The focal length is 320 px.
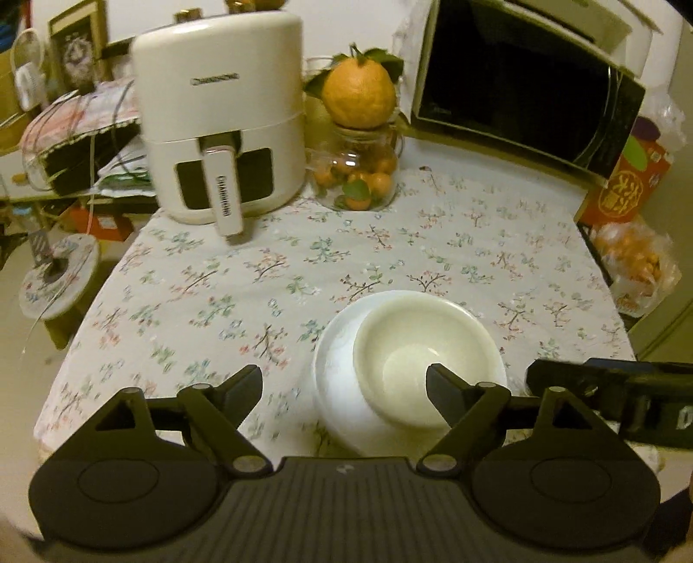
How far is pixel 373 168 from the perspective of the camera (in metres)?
0.464

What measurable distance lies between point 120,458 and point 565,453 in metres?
0.099

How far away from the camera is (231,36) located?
248mm

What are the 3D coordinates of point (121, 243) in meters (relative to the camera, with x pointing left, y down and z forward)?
(0.700, -0.159, 0.833)

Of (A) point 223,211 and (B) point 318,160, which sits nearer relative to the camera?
(A) point 223,211

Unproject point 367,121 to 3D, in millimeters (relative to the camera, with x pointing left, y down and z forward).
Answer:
(-31, -222, 373)

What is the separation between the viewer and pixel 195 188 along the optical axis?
1.242 feet

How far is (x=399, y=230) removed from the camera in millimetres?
457

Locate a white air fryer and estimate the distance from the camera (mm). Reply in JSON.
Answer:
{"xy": [216, 126], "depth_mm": 324}

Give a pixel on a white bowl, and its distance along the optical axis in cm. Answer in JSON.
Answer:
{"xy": [427, 351], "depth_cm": 28.0}

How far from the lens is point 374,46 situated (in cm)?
62.9

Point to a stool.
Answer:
(56, 277)

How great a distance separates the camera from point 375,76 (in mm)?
335

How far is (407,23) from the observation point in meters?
0.559

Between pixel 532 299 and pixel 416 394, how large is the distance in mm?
259

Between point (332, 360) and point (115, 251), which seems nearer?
point (332, 360)

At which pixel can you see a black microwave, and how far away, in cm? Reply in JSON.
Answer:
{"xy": [528, 82], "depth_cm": 38.5}

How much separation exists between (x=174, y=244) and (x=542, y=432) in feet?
1.493

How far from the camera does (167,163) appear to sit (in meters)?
0.348

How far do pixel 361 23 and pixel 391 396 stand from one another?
0.818m

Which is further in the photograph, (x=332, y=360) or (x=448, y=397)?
(x=332, y=360)
